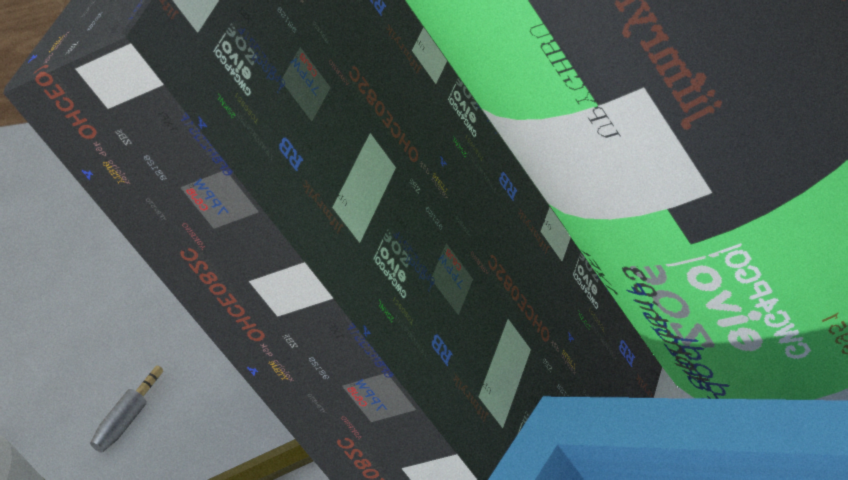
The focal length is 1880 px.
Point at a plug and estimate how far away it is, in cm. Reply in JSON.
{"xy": [123, 413], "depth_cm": 65.1}
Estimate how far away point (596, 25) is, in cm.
34.3
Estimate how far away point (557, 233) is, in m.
0.473
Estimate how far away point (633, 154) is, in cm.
35.9
